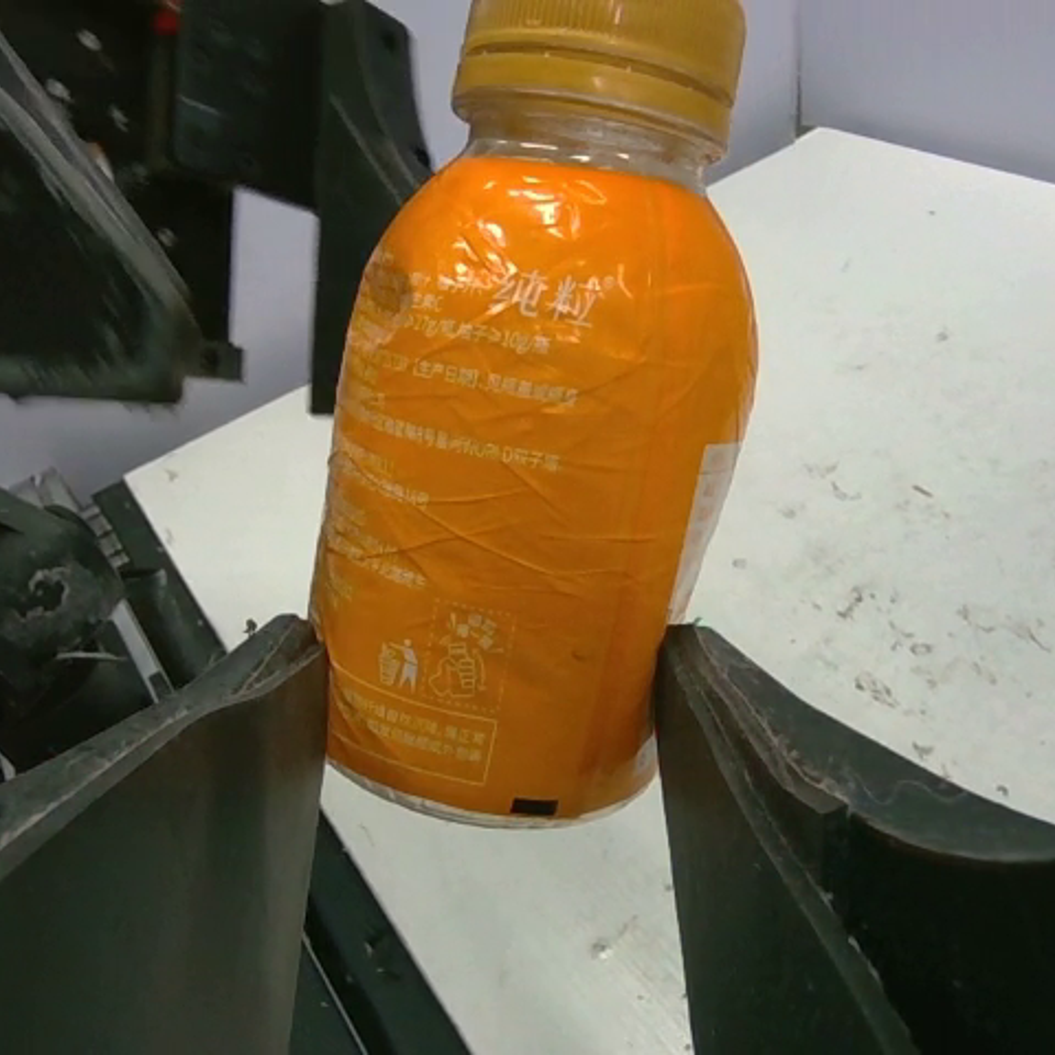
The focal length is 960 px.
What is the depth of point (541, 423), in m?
0.12
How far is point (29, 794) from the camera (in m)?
0.08
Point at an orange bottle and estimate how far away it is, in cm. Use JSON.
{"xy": [554, 339], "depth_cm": 11.7}
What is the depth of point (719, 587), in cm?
48.5
